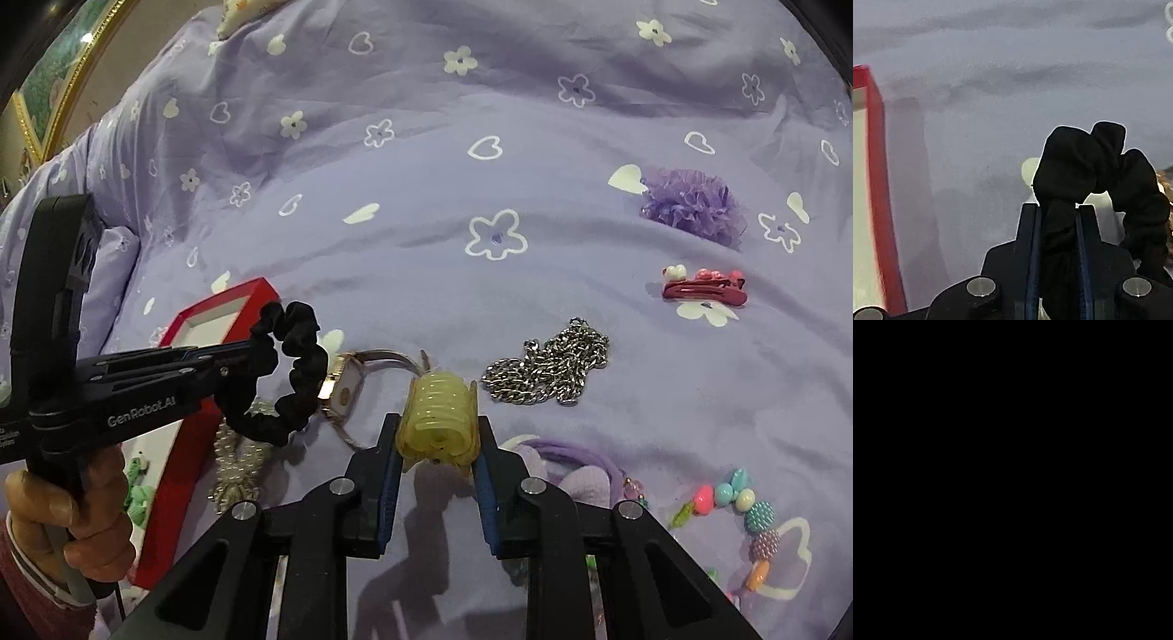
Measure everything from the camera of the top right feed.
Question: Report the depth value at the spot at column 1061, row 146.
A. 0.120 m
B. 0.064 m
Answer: A

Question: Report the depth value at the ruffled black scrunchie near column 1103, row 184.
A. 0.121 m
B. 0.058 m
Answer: A

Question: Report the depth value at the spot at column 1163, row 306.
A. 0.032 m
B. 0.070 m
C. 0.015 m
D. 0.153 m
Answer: B

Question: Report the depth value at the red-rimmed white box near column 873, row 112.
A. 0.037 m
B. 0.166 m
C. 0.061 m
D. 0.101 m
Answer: B

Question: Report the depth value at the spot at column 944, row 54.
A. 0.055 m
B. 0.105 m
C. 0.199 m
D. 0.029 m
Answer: C

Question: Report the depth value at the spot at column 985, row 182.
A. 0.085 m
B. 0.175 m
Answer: B

